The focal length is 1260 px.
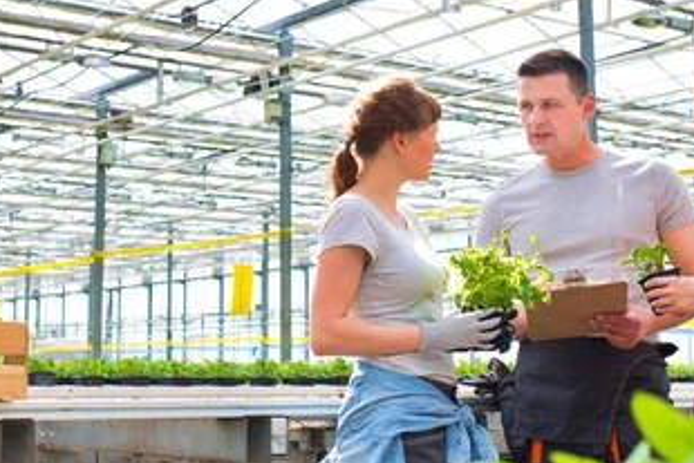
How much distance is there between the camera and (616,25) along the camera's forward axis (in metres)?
11.8

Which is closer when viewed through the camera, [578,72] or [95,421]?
[578,72]

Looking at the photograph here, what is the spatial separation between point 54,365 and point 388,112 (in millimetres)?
7438

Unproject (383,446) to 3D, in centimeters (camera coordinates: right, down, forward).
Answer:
(6, 36, 216)

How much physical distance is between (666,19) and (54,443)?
9.38 meters

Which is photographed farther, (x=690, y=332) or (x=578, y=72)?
(x=690, y=332)

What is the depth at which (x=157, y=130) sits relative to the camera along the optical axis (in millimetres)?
15825

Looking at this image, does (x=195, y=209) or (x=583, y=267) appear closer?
(x=583, y=267)

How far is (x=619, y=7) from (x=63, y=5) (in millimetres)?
5365

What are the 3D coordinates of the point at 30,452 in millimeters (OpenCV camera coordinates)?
(-765, 534, 3055)

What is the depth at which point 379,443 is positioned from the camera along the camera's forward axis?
217 centimetres

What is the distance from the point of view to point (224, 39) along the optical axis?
12.5 metres

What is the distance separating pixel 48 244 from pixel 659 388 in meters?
29.8

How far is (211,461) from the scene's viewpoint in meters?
3.20

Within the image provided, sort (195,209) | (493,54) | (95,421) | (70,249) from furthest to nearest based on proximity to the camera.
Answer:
(70,249)
(195,209)
(493,54)
(95,421)

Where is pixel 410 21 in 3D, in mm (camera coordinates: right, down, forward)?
(540, -1781, 10587)

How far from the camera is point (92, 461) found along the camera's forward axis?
3231 millimetres

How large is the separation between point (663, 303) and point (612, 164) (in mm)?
369

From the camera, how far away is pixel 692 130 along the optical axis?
17.1m

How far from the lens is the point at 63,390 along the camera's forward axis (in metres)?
5.61

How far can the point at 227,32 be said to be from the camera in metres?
12.3

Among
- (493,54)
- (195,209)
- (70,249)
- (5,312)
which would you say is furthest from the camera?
(5,312)

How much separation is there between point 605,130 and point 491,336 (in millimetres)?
15344
